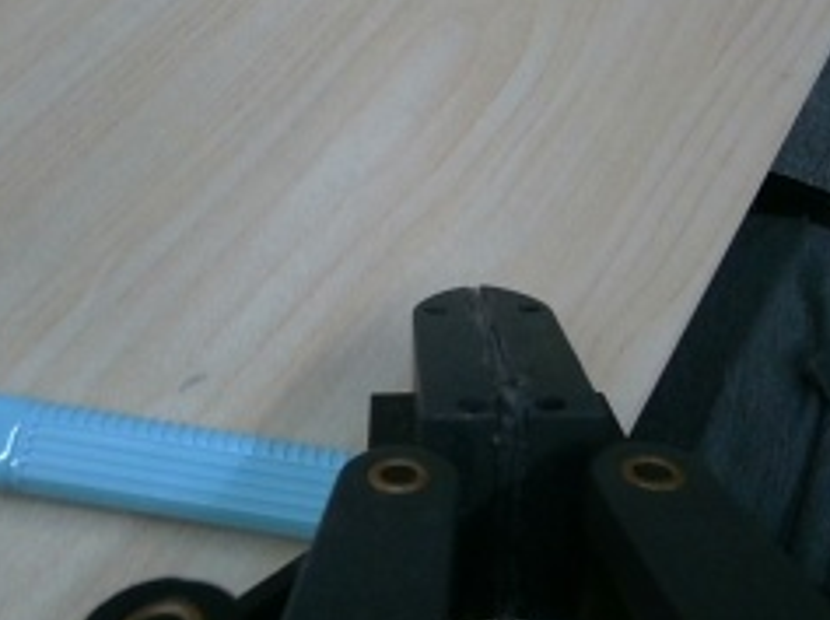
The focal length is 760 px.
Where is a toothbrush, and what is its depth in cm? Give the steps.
Location: (36, 446)
Edges: (0, 486), (15, 396)
Size in pixels = √((15 − 0)² + (486 − 396)²) = 91 px
Physical size ≈ 1.2 cm
Distance from the camera = focal length × physical size / size in pixels = 760 × 1.2 / 91 = 10.0 cm
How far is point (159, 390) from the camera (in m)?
0.111
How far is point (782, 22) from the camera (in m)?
0.152
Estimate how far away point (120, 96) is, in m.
0.130
